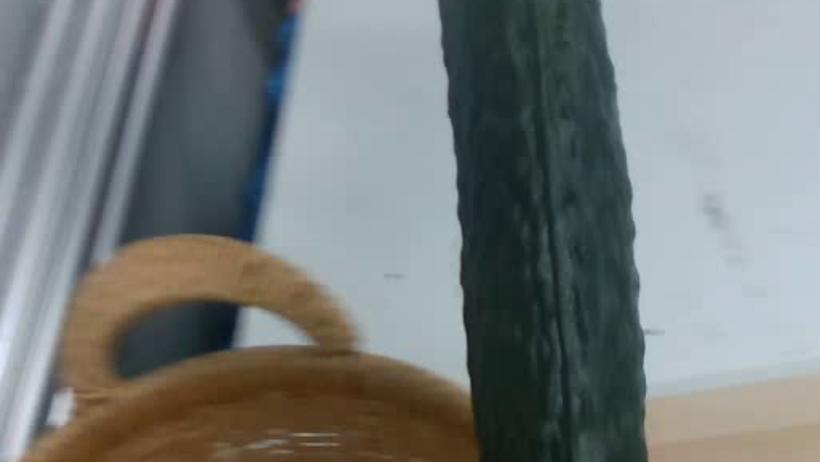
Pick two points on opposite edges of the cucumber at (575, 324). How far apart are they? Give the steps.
Physical span ≈ 2.8 cm
Endpoints: (468, 333), (640, 319)
Span in pixels = sqrt((640 - 468)^2 + (333 - 319)^2) = 173 px
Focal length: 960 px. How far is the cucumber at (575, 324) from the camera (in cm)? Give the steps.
Distance = focal length * physical span / span in pixels = 960 * 2.8 / 173 = 15.5 cm
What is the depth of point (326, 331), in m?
0.329
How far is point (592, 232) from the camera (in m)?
0.150
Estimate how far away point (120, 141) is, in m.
0.588
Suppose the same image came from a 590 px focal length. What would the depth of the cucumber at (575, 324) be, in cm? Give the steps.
Distance = focal length * physical span / span in pixels = 590 * 2.8 / 173 = 9.5 cm
